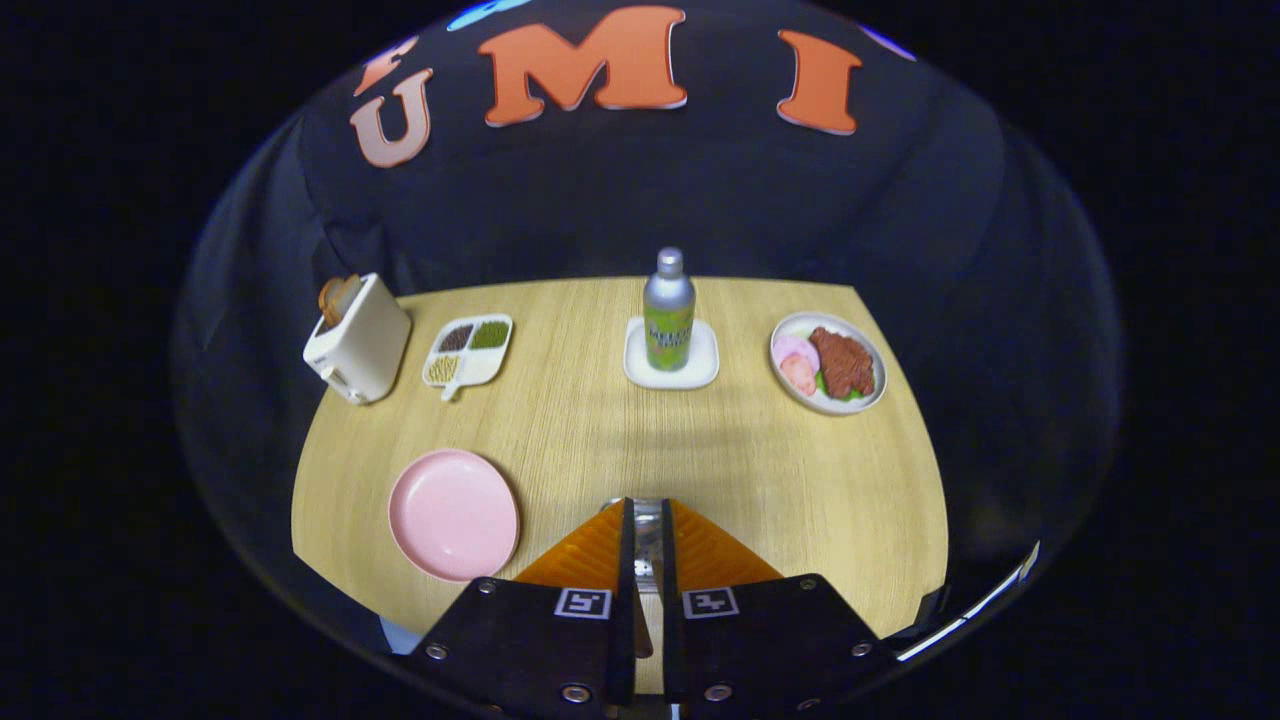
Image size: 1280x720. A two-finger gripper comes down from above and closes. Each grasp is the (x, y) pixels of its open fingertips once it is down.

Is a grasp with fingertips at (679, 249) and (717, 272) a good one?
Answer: No

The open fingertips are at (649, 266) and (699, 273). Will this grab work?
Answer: Yes

